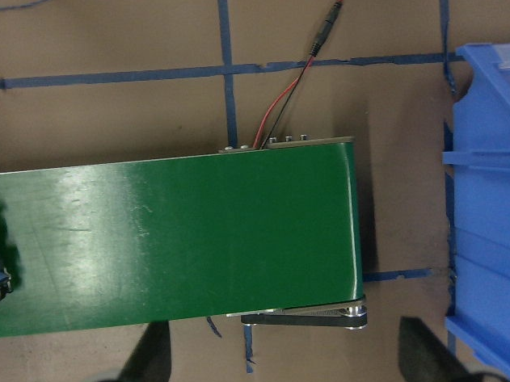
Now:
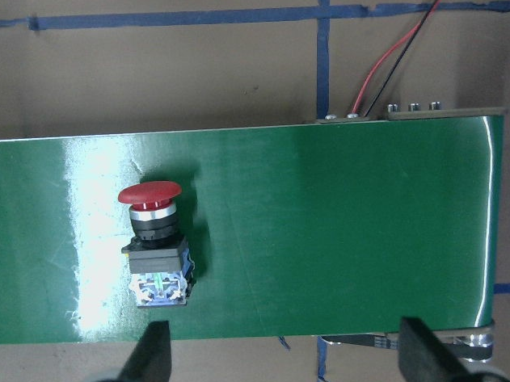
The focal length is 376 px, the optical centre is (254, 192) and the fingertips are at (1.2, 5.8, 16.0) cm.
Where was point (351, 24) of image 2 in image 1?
[249, 78]
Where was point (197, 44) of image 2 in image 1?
[132, 95]
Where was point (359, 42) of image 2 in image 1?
[256, 91]
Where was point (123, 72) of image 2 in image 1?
[73, 119]
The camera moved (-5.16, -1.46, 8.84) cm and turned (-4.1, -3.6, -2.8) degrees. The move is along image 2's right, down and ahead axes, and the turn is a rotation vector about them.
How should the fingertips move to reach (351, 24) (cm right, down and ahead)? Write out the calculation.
Match in image 1: (249, 78)
Lens distortion: small
Without the rotation = (249, 78) rotated by (4.1, 3.6, 2.8) degrees = (279, 48)
Disparity in x = 279 − 351 = -72 px
Pixels from centre = 279 − 254 = 25 px
Depth = (focal length × move right − pixels from centre × move ahead) / disparity = (376 × (-5.16) − 25 × 8.84) / (-72) = (-1940.16 − 221) / (-72) = -2161.16 / (-72) = 30.0 cm
Right of the camera = (x − centre x) × depth / focal length = (351 − 254) × 30.0 / 376 = 7.7 cm
Down from the camera = (y − centre y) × depth / focal length = (24 − 192) × 30.0 / 376 = -13.4 cm
Offset = (right, down, depth) − fingertips = (7.7, -13.4, 30.0) − (1.2, 5.8, 16.0) = (6.5, -19.2, 14.0) cm
Would closing now pinch that exact spot? no
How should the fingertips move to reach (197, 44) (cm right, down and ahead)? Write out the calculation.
Match in image 1: (132, 95)
Lens distortion: small
Without the rotation = (132, 95) rotated by (4.1, 3.6, 2.8) degrees = (161, 62)
Disparity in x = 161 − 197 = -36 px
Pixels from centre = 161 − 254 = -93 px
Depth = (focal length × move right − pixels from centre × move ahead) / disparity = (376 × (-5.16) − (-93) × 8.84) / (-36) = (-1940.16 − (-822.12)) / (-36) = -1118.04 / (-36) = 31.1 cm
Right of the camera = (x − centre x) × depth / focal length = (197 − 254) × 31.1 / 376 = -4.7 cm
Down from the camera = (y − centre y) × depth / focal length = (44 − 192) × 31.1 / 376 = -12.2 cm
Offset = (right, down, depth) − fingertips = (-4.7, -12.2, 31.1) − (1.2, 5.8, 16.0) = (-5.9, -18.0, 15.1) cm
Would closing now pinch that exact spot? no
